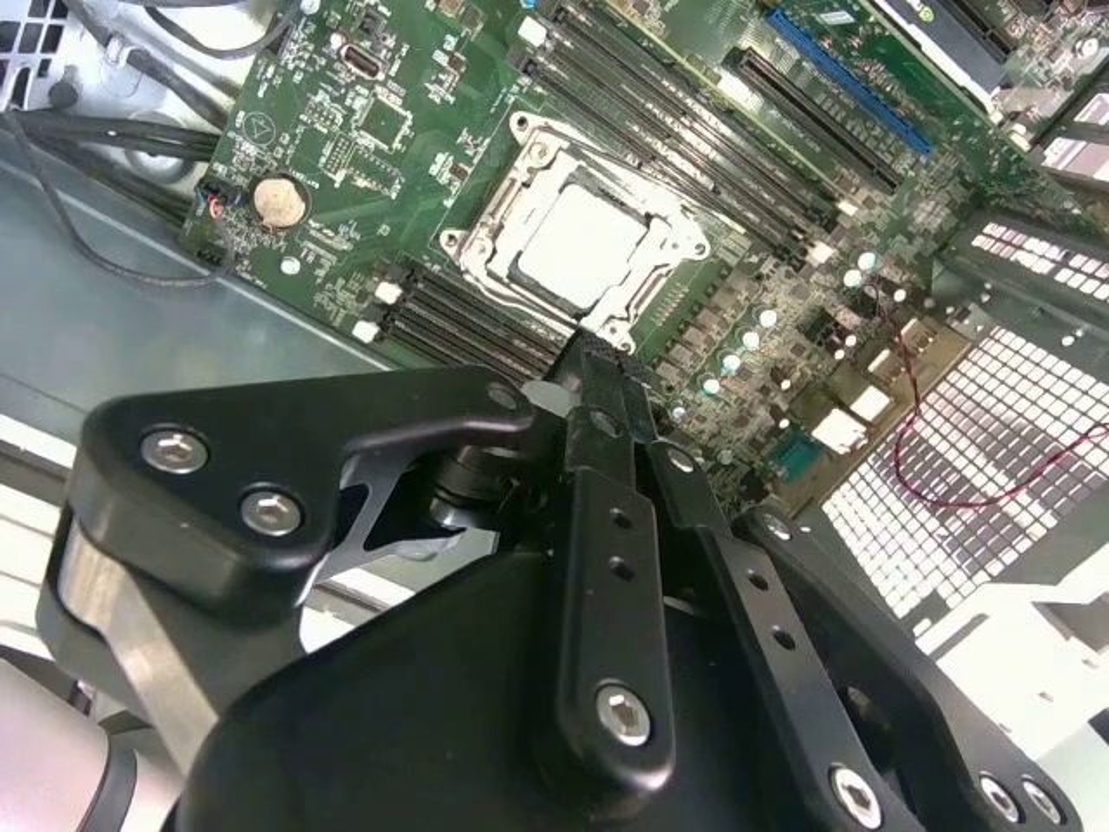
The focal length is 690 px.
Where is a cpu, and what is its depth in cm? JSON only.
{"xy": [579, 241], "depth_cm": 29.4}
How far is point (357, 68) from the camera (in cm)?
25.2
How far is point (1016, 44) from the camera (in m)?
0.272
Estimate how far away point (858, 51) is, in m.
0.239
